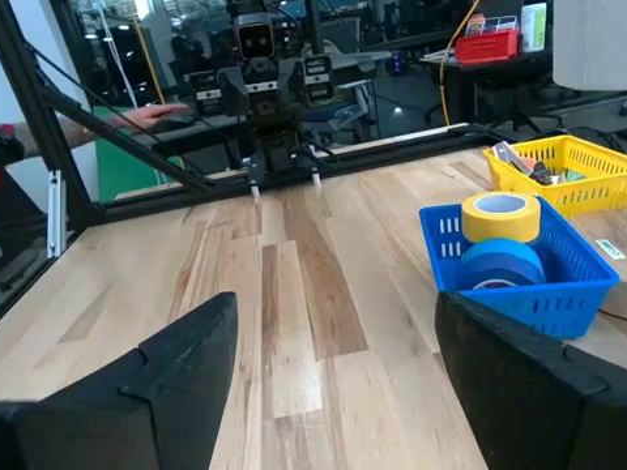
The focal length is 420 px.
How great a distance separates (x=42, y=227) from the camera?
0.73m

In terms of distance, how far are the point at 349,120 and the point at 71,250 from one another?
183.7 cm

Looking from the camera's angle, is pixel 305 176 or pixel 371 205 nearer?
pixel 371 205

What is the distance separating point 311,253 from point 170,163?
0.35 meters

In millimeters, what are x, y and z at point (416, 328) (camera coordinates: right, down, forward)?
(84, 77, 349)

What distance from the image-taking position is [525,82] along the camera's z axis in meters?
2.00

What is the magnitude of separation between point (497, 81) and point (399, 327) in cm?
196.6

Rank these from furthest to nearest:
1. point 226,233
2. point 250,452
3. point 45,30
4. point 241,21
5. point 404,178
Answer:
1. point 45,30
2. point 404,178
3. point 226,233
4. point 241,21
5. point 250,452

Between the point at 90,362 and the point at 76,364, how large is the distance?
1.4 centimetres

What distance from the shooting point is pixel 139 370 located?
65mm

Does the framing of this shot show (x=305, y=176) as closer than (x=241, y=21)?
No

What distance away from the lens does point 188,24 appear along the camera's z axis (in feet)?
9.61

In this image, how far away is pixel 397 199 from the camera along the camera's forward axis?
0.60 metres

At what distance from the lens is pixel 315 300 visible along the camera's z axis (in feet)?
1.35

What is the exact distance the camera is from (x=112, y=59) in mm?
2975

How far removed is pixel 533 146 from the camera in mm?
558

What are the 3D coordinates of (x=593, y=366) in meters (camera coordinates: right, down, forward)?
(0.044, 0.021, 0.067)

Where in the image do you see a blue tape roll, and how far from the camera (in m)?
(502,263), 0.310 m
